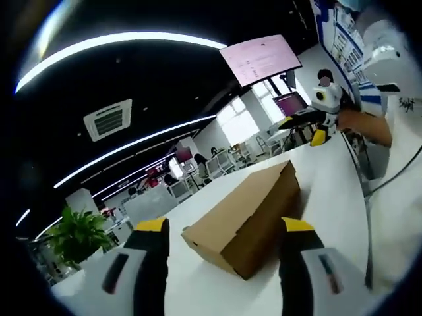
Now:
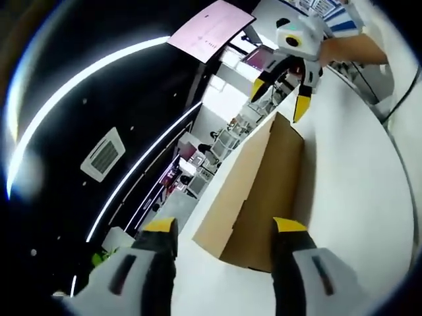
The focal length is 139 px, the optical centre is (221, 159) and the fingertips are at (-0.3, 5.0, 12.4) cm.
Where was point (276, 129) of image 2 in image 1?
[284, 173]
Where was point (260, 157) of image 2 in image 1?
[265, 193]
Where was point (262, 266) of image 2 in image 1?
[243, 271]
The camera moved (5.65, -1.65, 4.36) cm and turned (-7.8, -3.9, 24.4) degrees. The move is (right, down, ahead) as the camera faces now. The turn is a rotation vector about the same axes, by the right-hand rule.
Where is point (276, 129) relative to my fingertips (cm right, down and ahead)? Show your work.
In image 1: (284, 173)
Lens distortion: too large to triangulate
Depth ~ 25.3 cm
Right of the camera ~ 10.9 cm
Down from the camera ~ -6.0 cm
Offset = (right, down, depth) - fingertips = (10.9, -6.0, 25.3) - (-0.3, 5.0, 12.4) = (11.2, -11.0, 12.9) cm
If I closed now, would that point be between the fingertips? no
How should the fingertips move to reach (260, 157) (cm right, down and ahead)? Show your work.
In image 1: (265, 193)
Lens distortion: too large to triangulate
Depth ~ 21.4 cm
Right of the camera ~ 6.3 cm
Down from the camera ~ -0.4 cm
Offset = (right, down, depth) - fingertips = (6.3, -0.4, 21.4) - (-0.3, 5.0, 12.4) = (6.6, -5.4, 9.0) cm
If I closed now, would that point be between the fingertips? no
